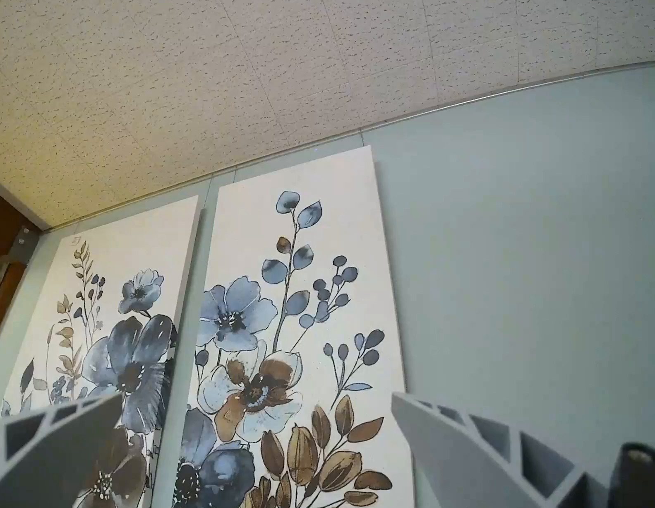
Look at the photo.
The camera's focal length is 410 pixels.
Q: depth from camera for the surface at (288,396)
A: 39.8 inches
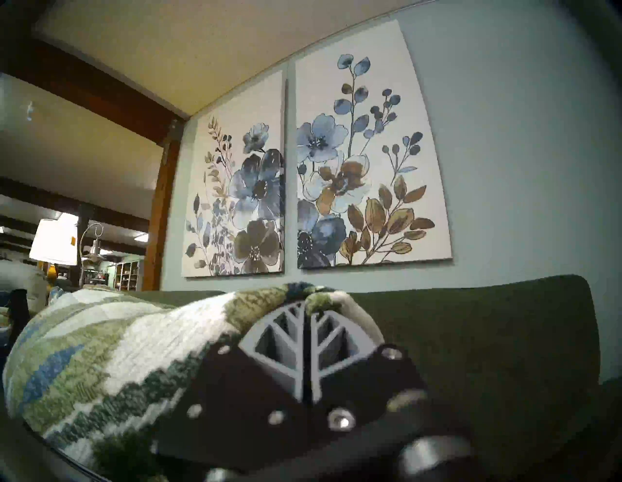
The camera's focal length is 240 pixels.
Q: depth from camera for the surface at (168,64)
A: 55.4 inches
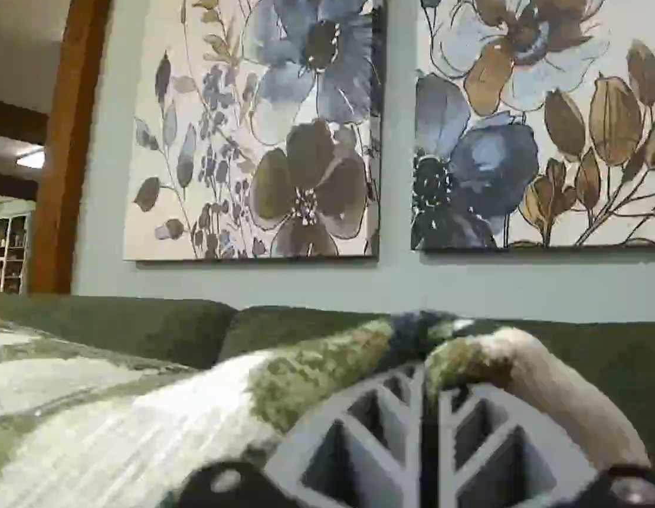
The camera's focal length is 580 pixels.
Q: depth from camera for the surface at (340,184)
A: 44.1 inches
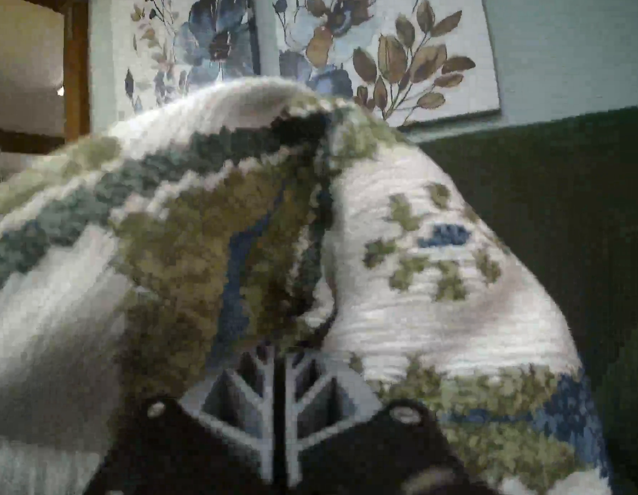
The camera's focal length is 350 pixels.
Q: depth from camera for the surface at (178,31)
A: 49.8 inches
